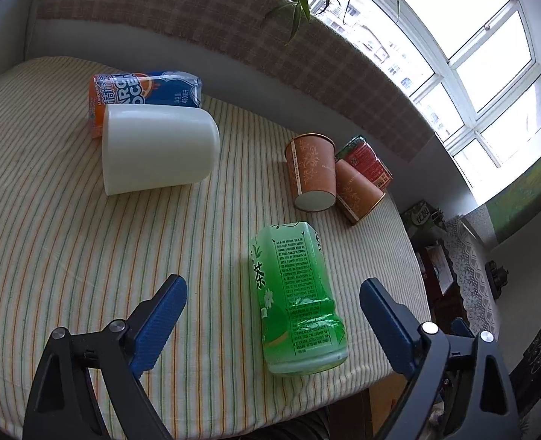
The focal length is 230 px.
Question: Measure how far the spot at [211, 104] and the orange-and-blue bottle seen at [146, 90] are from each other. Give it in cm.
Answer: 15.0 cm

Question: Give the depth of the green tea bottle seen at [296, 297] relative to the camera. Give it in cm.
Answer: 15.7 cm

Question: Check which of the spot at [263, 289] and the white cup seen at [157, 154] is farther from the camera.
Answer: the spot at [263, 289]

